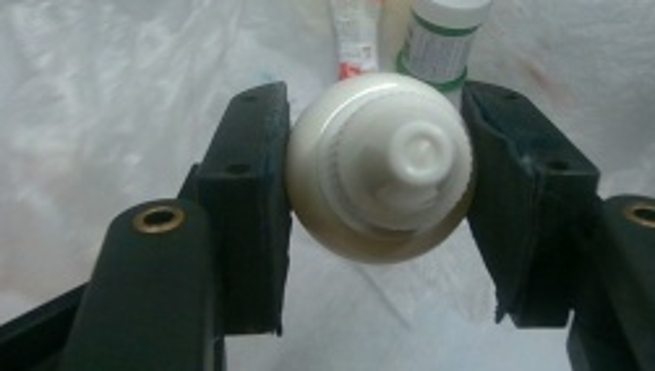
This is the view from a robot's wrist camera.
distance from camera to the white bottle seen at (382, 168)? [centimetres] 8.5 centimetres
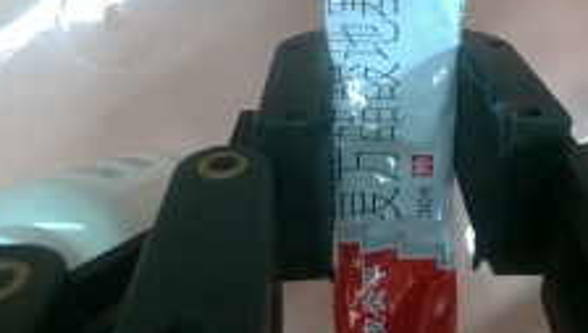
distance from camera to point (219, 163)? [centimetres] 8.0 centimetres
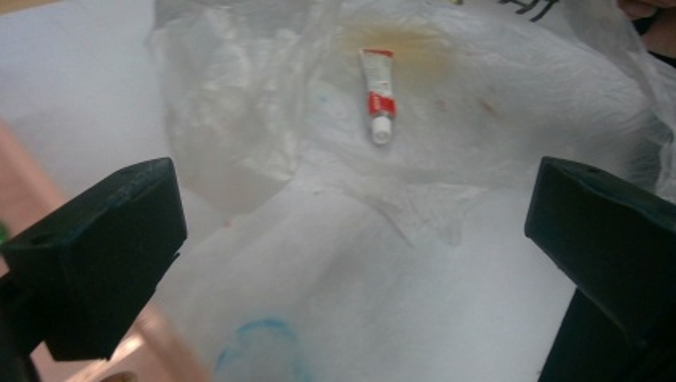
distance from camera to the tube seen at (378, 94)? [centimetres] 28.1 centimetres
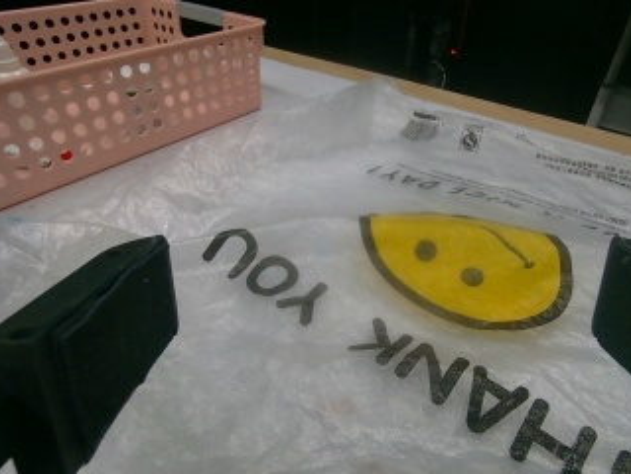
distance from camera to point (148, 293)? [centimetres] 7.8 centimetres
